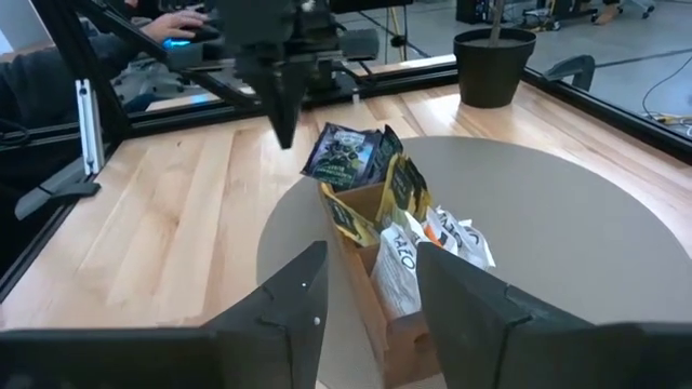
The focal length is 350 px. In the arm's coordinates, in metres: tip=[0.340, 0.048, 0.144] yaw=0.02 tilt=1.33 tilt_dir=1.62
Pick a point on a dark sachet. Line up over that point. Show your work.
Dark sachet: at (342, 156)
Going straight down, the gripper lands: below the picture
Error right in the picture ~ -0.022 m
Error up in the picture ~ 0.220 m
Picture right, in the arm's axes = (cos(yaw), sin(yaw)) = (cos(0.02), sin(0.02)) = (1.000, 0.020)
Picture up, in the arm's axes = (-sin(yaw), cos(yaw)) = (-0.020, 1.000)
Move = error right * picture right + error up * picture up = -0.022 * (1.000, 0.020) + 0.220 * (-0.020, 1.000) = (-0.026, 0.220) m
Goal = tip + move = (0.340, 0.048) + (-0.026, 0.220) = (0.314, 0.268) m
Distance to move = sqrt((-0.026)**2 + 0.220**2) = 0.222 m
Lined up before moving (within 0.02 m)? 0.222 >= 0.02, so no
